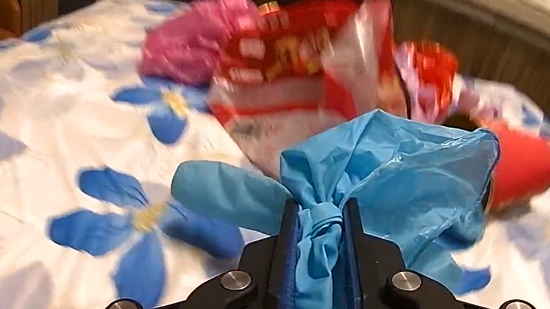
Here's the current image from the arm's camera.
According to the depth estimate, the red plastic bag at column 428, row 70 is 38.0 cm from the camera.
